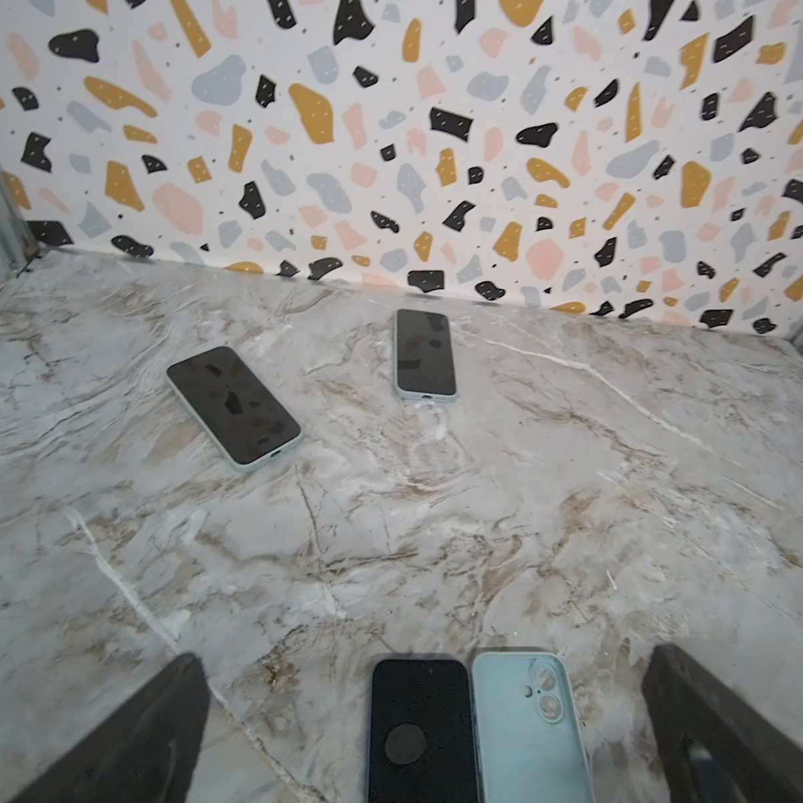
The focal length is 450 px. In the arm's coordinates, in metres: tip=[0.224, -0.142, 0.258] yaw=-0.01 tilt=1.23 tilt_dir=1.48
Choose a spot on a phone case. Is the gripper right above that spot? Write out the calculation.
Phone case: pixel (533, 765)
Spot straight below the gripper: below the picture
Offset right in the picture ≈ 0.131 m
Offset up in the picture ≈ 0.023 m
Picture right, in the arm's axes = (cos(yaw), sin(yaw)) = (cos(-0.01), sin(-0.01)) = (1.000, -0.010)
Picture up, in the arm's axes = (-sin(yaw), cos(yaw)) = (0.010, 1.000)
Move = offset right · picture right + offset up · picture up = 0.131 · (1.000, -0.010) + 0.023 · (0.010, 1.000) = (0.131, 0.022) m
Target = tip + move = (0.224, -0.142) + (0.131, 0.022) = (0.355, -0.120) m
Length of the move = √(0.131² + 0.022²) = 0.133 m
Lined up (within 0.02 m)? 0.133 ≥ 0.02, so no
